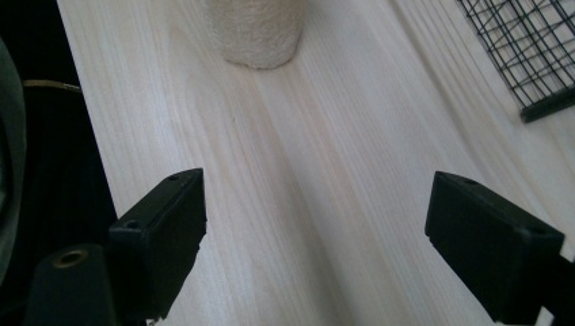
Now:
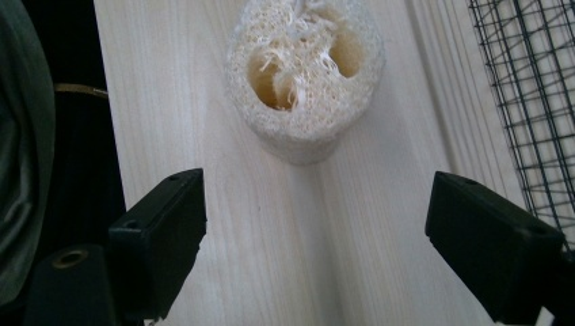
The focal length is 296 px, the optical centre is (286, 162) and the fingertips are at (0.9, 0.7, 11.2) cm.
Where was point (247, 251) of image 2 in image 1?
[228, 164]
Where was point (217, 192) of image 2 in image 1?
[190, 111]
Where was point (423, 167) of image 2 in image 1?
[398, 67]
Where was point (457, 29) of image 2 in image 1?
out of view
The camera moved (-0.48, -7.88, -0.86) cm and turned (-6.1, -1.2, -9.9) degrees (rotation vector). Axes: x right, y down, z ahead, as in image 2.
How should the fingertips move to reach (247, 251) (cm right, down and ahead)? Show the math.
In image 1: (228, 164)
Lens distortion: small
Corrected for the turn = (228, 164) rotated by (6.1, 1.2, 9.9) degrees = (237, 123)
Shift in y = 123 - 251 = -128 px
Pixels from centre = 123 - 162 = -39 px
Depth = (focal length * move down - pixels from centre * move ahead) / shift = (296 * (-7.88) - (-39) * (-0.86)) / (-128) = (-2332.48 - 33.54) / (-128) = -2366.02 / (-128) = 18.5 cm
Right of the camera = (x - centre x) * depth / focal length = (247 - 286) * 18.5 / 296 = -2.4 cm
Down from the camera = (y - centre y) * depth / focal length = (251 - 162) * 18.5 / 296 = 5.6 cm
Offset = (right, down, depth) - fingertips = (-2.4, 5.6, 18.5) - (0.9, 0.7, 11.2) = (-3.3, 4.9, 7.3) cm
Would the fingertips close on that exact spot? no
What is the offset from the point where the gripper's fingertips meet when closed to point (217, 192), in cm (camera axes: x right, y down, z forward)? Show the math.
In image 1: (190, 111)
Lens distortion: small
Corrected for the turn = (190, 111) rotated by (6.1, 1.2, 9.9) degrees = (207, 63)
Shift in y = 63 - 192 = -129 px
Pixels from centre = 63 - 162 = -99 px
Depth = (focal length * move down - pixels from centre * move ahead) / shift = (296 * (-7.88) - (-99) * (-0.86)) / (-129) = (-2332.48 - 85.14) / (-129) = -2417.62 / (-129) = 18.7 cm
Right of the camera = (x - centre x) * depth / focal length = (217 - 286) * 18.7 / 296 = -4.4 cm
Down from the camera = (y - centre y) * depth / focal length = (192 - 162) * 18.7 / 296 = 1.9 cm
Offset = (right, down, depth) - fingertips = (-4.4, 1.9, 18.7) - (0.9, 0.7, 11.2) = (-5.3, 1.2, 7.5) cm
Would the fingertips close on that exact spot? no
